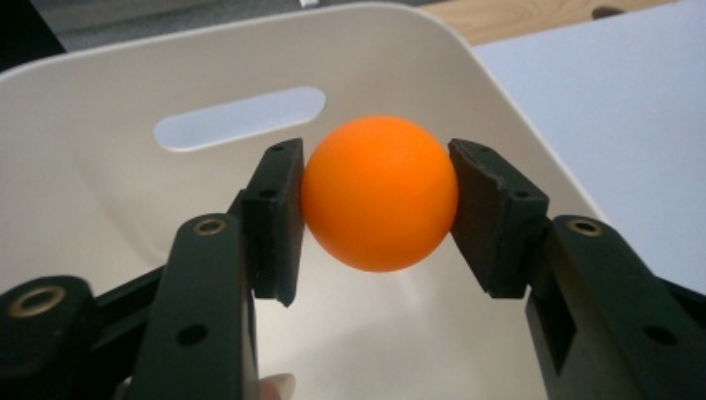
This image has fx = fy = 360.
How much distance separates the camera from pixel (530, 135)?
0.119m.
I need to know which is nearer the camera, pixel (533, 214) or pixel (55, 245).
I'd say pixel (533, 214).
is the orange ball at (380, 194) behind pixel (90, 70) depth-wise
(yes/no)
no
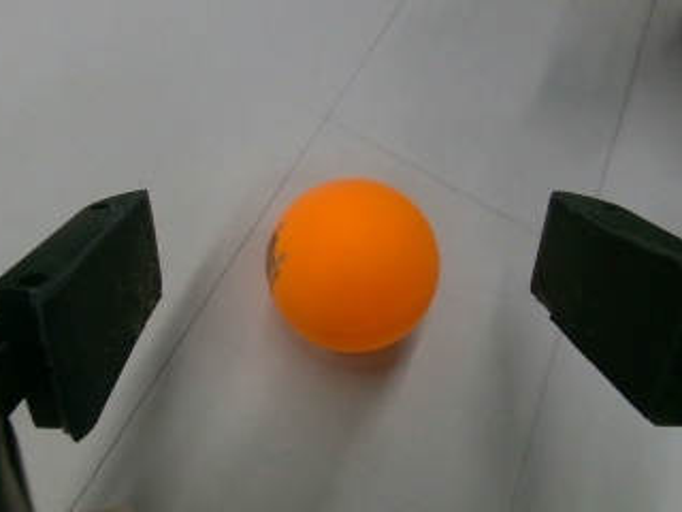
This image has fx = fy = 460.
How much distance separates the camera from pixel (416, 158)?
0.152m.
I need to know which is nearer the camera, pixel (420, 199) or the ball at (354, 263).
I'd say the ball at (354, 263).
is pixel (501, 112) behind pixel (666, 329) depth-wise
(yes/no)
yes
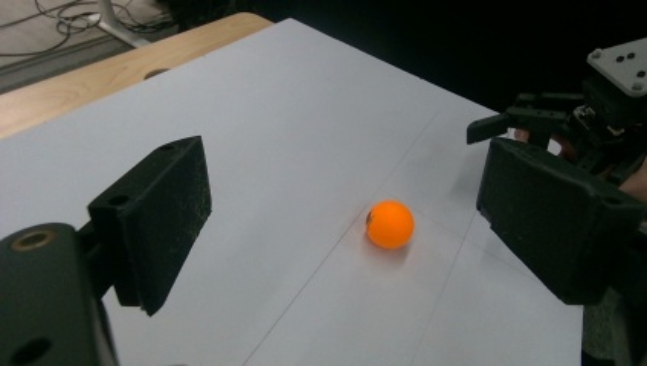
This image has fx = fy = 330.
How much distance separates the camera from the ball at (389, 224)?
0.263m.
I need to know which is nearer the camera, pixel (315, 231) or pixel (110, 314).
I'd say pixel (110, 314).
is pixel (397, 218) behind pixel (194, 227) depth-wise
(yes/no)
yes
